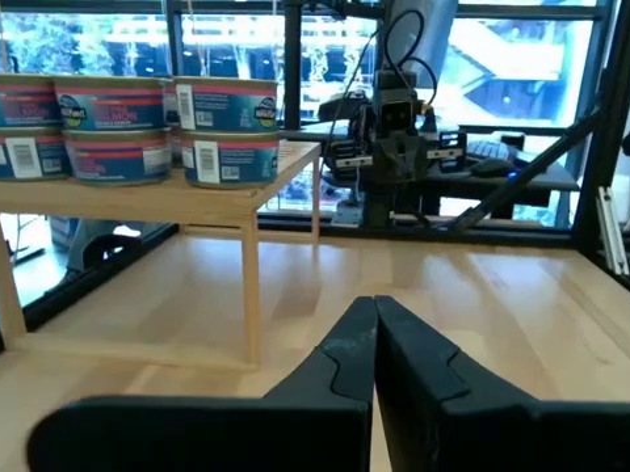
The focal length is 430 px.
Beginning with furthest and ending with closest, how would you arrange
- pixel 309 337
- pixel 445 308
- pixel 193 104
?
pixel 445 308
pixel 309 337
pixel 193 104

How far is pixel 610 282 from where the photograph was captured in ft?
1.81

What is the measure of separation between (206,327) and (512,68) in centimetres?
314.9

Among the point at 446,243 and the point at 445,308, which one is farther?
the point at 446,243

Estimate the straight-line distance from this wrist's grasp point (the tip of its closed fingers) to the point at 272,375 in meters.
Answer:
0.29

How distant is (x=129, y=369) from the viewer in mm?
385

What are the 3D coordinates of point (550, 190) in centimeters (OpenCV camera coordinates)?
(47.7, -9.2, 83.5)

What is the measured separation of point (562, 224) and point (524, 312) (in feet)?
1.30

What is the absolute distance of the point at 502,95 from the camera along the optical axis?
297.3cm

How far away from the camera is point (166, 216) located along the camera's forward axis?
13.25 inches

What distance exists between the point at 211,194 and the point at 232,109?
0.07 metres

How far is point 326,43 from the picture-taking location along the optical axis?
9.229 ft

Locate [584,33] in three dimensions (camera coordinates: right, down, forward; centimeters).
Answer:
(183.2, -137.8, 278.7)

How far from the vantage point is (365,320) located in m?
0.09

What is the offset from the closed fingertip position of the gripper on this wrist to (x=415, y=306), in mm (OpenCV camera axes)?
(103, 63, 386)

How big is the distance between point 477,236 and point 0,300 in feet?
2.08

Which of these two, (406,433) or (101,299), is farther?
(101,299)

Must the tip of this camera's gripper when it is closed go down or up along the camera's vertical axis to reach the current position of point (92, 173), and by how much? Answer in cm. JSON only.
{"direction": "up", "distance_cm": 6.8}

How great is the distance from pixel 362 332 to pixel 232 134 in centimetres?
26.7

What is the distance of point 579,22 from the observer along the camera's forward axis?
277.3 cm

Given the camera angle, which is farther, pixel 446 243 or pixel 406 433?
pixel 446 243

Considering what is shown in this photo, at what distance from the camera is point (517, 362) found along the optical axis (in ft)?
1.26

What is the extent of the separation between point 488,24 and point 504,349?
3.07 m

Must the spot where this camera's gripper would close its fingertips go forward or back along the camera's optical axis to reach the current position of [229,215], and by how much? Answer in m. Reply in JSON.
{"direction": "forward", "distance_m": 0.226}

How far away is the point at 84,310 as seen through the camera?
19.46 inches

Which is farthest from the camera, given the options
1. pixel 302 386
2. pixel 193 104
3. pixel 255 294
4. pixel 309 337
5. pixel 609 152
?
pixel 609 152

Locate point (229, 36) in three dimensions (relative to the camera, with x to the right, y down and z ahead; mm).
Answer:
(-596, -1394, 2995)
